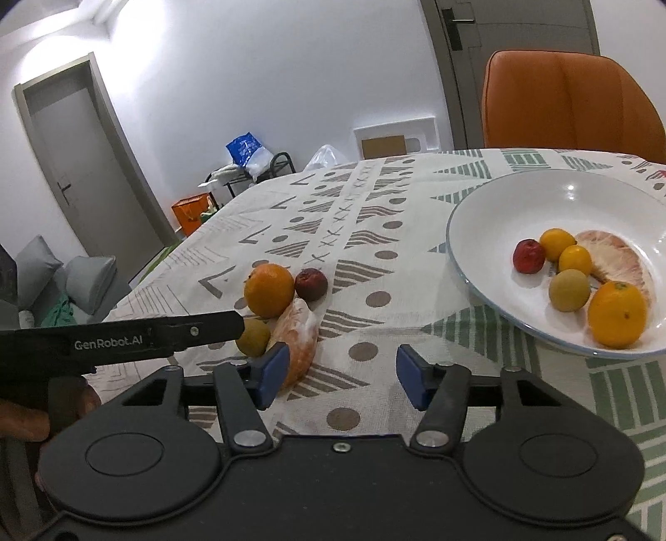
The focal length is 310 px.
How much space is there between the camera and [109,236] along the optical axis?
2.025 metres

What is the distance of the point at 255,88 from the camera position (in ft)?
5.302

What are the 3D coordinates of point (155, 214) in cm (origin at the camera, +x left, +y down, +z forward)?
(164.8, -53.1, 236.0)

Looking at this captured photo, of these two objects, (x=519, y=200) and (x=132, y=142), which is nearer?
(x=519, y=200)

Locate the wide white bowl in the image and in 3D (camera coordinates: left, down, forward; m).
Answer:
[541,196], at (-0.175, -0.069, 0.227)

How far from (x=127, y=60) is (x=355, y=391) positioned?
2.917 metres

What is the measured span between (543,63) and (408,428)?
746 millimetres

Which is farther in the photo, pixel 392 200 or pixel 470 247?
pixel 392 200

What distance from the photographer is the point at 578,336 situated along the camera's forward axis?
0.457 feet

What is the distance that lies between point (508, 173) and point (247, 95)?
73.16 inches

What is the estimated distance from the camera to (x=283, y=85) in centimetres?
156.0

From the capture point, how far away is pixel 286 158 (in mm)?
1842

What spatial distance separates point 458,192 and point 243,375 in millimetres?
294

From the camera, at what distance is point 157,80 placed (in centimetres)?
170.0

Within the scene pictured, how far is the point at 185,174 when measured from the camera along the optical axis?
7.301 ft

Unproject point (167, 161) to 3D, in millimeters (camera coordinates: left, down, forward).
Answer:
(1478, -956, 2199)

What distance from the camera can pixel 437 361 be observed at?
0.168 metres

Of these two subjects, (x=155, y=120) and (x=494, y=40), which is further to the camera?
(x=155, y=120)
